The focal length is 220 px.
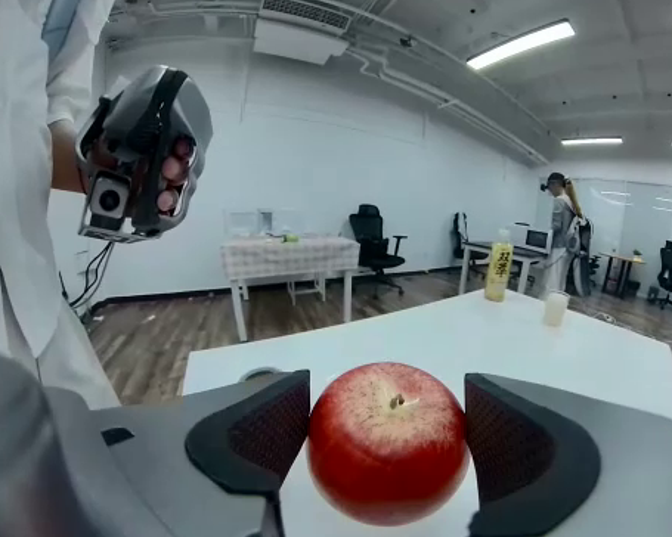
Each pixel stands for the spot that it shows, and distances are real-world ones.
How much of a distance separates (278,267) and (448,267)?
321.5cm

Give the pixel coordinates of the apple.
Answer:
(387, 440)

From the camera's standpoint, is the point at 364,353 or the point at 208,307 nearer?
the point at 364,353

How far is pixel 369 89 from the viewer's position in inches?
98.01

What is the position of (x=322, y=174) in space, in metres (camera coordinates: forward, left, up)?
(2.640, 0.188, 1.140)

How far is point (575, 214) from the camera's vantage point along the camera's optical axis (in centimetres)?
124.2

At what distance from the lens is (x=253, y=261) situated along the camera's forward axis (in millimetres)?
1533

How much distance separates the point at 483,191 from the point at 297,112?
11.555 feet

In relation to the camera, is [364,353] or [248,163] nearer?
[364,353]

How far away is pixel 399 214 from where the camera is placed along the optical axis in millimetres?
3107

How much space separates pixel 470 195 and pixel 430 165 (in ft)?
3.582

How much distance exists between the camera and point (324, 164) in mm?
2610

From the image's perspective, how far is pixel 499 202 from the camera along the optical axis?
3777 mm

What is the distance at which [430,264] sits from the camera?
355.8 cm

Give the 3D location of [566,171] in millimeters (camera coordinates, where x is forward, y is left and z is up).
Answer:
(3153, -5112, 2280)

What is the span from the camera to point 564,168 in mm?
3166

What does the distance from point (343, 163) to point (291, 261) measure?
169.6 cm

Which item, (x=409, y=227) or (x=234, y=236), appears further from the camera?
(x=409, y=227)
